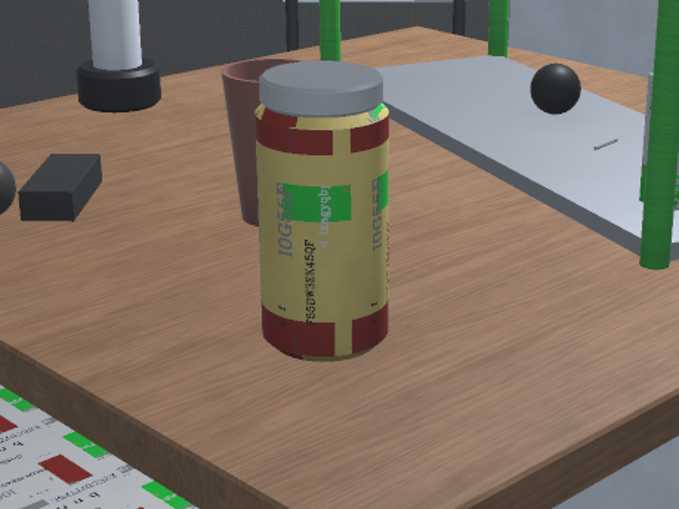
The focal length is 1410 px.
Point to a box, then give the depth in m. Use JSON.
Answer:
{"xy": [61, 187], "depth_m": 0.979}

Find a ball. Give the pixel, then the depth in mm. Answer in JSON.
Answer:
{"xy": [555, 89], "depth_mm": 1154}

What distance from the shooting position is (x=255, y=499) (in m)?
0.64

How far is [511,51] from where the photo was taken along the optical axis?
145.5 cm

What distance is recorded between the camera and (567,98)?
1157mm

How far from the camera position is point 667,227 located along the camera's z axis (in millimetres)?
876

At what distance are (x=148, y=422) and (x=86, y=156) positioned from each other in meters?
0.39

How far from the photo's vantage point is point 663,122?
0.85m

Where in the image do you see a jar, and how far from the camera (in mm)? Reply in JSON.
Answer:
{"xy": [323, 209], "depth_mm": 728}

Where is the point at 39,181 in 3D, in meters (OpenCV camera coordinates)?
(-0.207, -0.051, 0.992)

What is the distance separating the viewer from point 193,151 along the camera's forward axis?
1129 millimetres

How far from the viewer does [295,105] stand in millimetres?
714

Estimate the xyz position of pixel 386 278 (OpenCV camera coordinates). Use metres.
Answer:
(0.026, 0.013, 0.770)

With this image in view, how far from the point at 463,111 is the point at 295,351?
1.574 feet

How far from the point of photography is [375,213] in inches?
29.23
